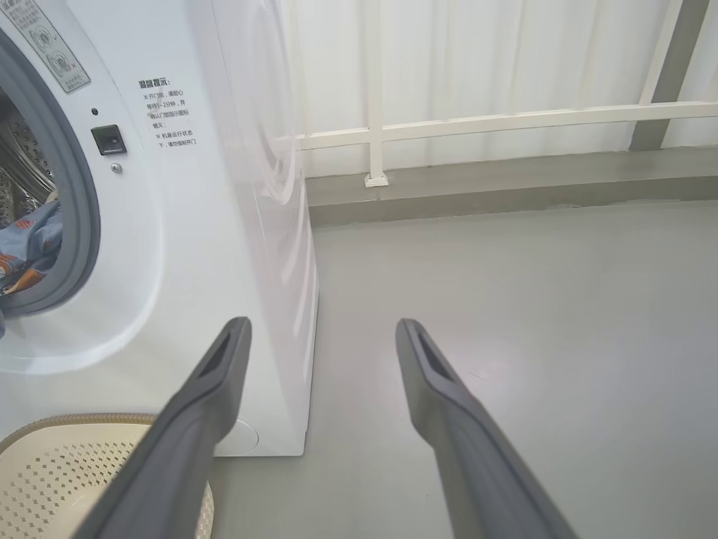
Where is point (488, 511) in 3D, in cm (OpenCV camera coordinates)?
(2.0, 3.8, 5.6)

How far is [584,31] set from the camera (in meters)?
1.112

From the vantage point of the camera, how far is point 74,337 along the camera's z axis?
0.388 meters

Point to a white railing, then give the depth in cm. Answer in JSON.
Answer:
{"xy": [508, 119], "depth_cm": 121.8}

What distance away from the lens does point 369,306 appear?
830 mm

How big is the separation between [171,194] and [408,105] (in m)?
1.064

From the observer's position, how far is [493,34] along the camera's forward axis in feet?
3.657

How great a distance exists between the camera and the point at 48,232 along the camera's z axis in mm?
376

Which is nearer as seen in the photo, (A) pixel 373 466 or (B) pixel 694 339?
(A) pixel 373 466

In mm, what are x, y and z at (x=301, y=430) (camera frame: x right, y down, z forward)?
(-84, 232, 504)

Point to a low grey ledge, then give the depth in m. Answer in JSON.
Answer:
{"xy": [545, 179], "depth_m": 1.191}

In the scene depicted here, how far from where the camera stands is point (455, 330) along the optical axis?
756 mm

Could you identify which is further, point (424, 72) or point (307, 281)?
point (424, 72)

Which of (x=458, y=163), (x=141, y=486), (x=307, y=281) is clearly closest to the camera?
(x=141, y=486)

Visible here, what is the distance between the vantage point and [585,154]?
52.40 inches

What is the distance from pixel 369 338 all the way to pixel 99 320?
490 mm

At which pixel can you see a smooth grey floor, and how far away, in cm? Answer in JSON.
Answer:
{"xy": [583, 337], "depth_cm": 72.5}

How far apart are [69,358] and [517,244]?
99.7cm

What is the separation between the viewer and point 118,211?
0.313m

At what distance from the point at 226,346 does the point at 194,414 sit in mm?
25
